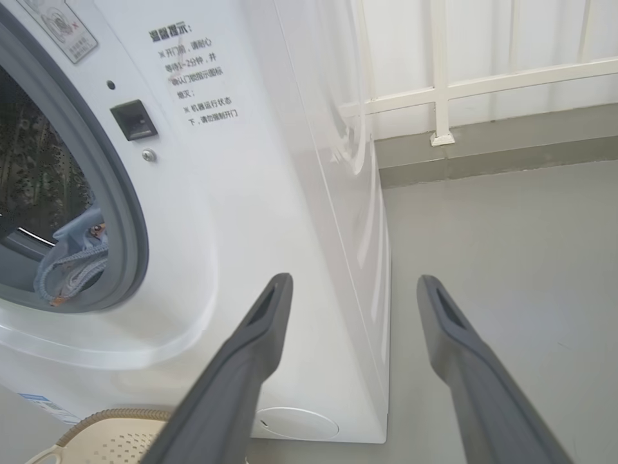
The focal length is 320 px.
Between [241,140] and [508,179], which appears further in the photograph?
[508,179]

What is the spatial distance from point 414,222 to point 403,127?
0.351m

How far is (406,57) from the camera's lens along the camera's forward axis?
811mm

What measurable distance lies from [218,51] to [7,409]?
857 mm

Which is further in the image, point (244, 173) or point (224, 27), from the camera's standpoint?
point (244, 173)

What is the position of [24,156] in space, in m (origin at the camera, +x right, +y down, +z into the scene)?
(-0.435, -0.116, 0.516)

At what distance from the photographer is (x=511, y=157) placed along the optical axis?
32.28 inches

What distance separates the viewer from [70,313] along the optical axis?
1.212 feet

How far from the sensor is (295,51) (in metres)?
0.192

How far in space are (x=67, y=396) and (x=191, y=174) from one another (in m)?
0.484

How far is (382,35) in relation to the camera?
2.610 ft

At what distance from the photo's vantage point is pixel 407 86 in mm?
856

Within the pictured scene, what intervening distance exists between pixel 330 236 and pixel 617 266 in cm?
61.1

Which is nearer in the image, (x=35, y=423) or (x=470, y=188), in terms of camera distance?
(x=35, y=423)

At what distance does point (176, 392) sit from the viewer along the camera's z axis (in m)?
0.390

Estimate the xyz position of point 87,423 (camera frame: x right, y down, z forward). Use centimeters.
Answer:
(-29.2, 25.3, 43.9)

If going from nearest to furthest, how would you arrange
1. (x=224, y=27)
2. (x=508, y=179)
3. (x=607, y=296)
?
(x=224, y=27), (x=607, y=296), (x=508, y=179)

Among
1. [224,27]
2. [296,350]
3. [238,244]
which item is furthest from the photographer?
[296,350]

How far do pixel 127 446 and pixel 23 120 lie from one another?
1.675 ft

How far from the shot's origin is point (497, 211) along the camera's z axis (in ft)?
2.400

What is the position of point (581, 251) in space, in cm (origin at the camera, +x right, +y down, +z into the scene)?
(53.6, 3.9, 55.4)

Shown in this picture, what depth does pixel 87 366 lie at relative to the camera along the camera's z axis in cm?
39.8

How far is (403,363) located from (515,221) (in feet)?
1.464
